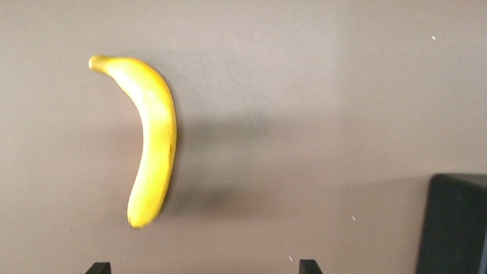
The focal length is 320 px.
In this photo, the way the banana at (155, 140) must go, left or right, to reach the box at (455, 259) is right.
The vertical direction in the image that takes the gripper away from the banana at (155, 140) is down.
